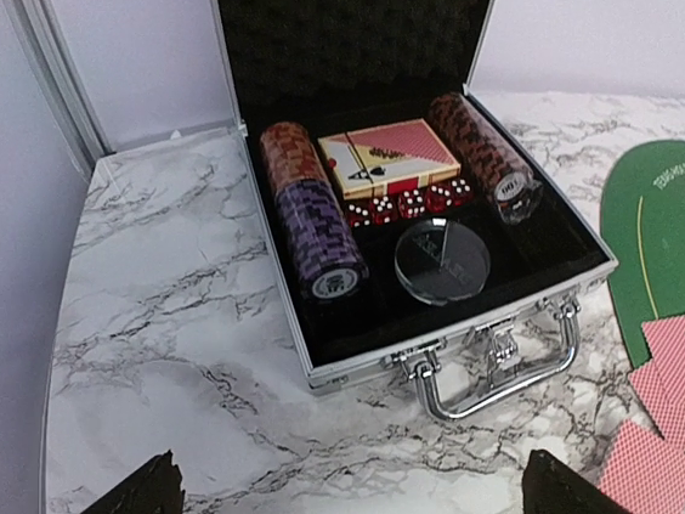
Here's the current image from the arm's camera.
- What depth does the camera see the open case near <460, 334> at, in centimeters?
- About 20.4 cm.
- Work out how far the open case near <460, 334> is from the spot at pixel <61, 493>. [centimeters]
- About 24.9 cm.
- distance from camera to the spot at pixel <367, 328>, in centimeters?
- About 22.1 cm.
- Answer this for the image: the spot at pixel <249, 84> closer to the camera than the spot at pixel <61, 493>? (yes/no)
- No.
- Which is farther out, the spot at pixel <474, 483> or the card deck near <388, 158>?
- The card deck near <388, 158>.
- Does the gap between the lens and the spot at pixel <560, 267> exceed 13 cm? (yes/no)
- Yes.
